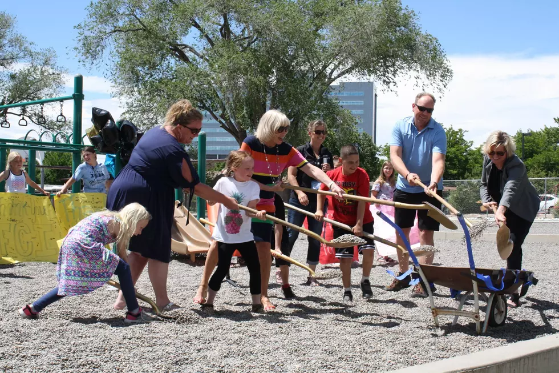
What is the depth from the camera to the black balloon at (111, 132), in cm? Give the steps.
Edges: (110, 119), (110, 146)
Real size across the view ≈ 28.7 cm
Size in pixels = 146 − 119 = 27 px
Focal length ≈ 570 px
Depth = focal length × real size / size in pixels = 570 × 28.7 / 27 = 605.9 cm
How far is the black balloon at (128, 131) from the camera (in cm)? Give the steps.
Edges: (125, 119), (125, 143)
Real size across the view ≈ 26.3 cm
Size in pixels = 143 − 119 = 24 px
Depth = focal length × real size / size in pixels = 570 × 26.3 / 24 = 624.6 cm
